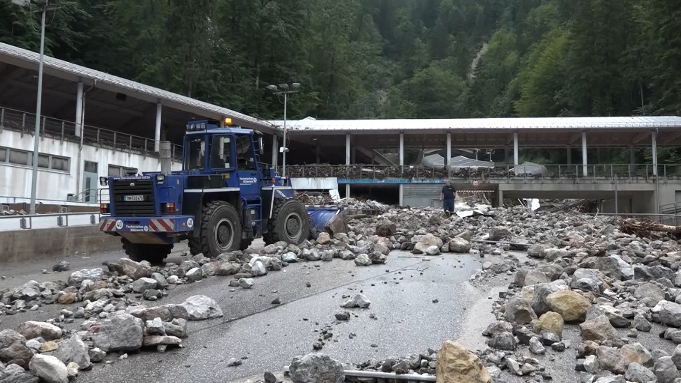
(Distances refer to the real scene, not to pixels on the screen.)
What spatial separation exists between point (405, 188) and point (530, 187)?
7.79 metres

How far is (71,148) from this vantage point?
2271 cm

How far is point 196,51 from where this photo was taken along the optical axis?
136ft

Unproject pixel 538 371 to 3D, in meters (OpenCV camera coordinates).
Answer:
(1.64, 1.49, 4.32)

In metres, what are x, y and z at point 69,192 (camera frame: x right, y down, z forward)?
(-11.64, 0.04, 22.41)

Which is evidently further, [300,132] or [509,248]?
[300,132]

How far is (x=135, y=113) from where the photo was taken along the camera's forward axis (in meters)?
31.1

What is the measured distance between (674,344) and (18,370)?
5882 millimetres

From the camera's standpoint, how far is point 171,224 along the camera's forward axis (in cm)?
969

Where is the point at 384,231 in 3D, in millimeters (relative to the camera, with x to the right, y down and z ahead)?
(1195, 1080, 14167)

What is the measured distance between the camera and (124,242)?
11026 millimetres

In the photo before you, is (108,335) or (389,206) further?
(389,206)

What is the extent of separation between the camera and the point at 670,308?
5.60 meters

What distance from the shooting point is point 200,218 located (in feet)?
33.7

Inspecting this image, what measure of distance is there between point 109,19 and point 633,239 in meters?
46.9

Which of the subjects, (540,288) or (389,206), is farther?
(389,206)

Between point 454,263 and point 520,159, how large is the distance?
187ft

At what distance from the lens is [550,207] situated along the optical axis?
121ft

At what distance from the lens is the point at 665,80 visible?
45.6 m

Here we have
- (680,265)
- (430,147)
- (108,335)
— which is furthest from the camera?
(430,147)

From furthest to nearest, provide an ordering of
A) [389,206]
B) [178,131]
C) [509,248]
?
1. [178,131]
2. [389,206]
3. [509,248]

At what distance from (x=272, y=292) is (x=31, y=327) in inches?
123

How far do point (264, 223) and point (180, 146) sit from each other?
67.7ft
